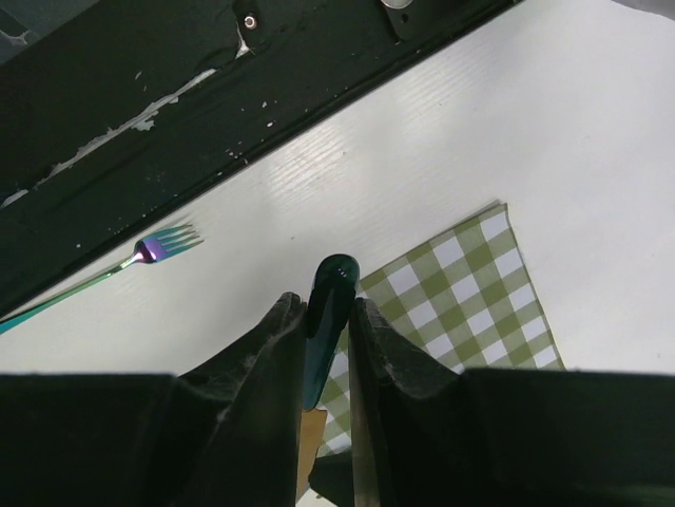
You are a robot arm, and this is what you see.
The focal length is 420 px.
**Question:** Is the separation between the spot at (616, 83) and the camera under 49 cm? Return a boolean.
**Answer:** true

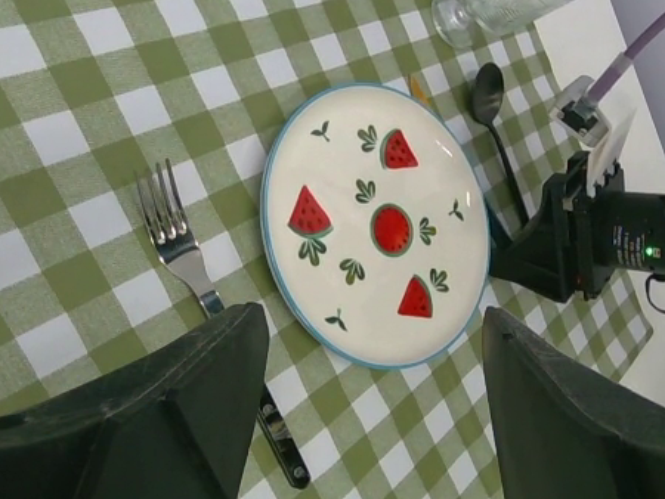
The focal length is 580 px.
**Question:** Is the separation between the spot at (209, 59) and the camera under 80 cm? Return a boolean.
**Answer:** true

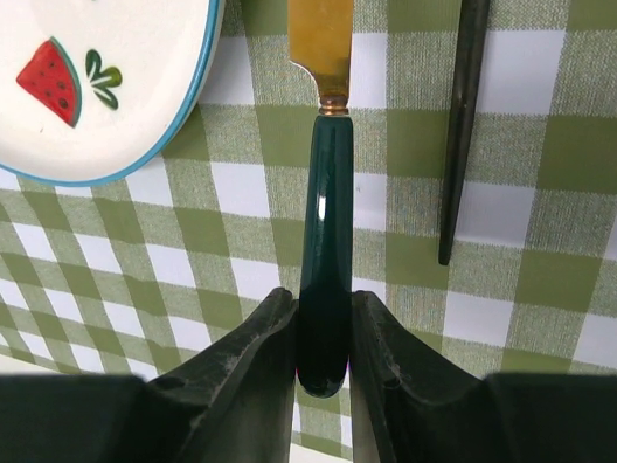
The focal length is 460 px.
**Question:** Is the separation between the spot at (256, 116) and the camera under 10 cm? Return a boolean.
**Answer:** false

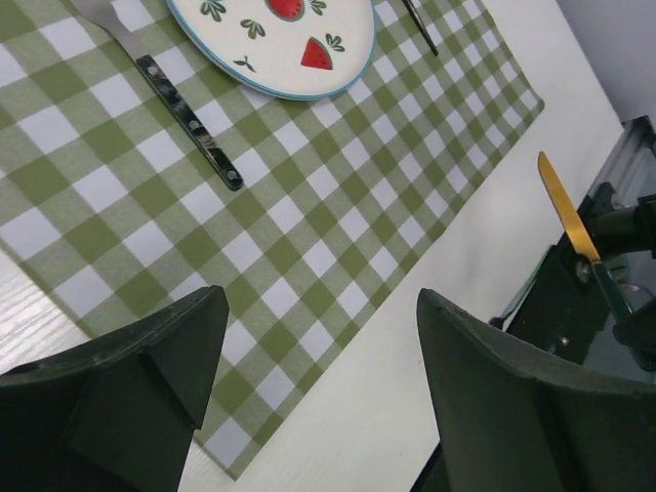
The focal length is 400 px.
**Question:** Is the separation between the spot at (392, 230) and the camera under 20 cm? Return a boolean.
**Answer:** false

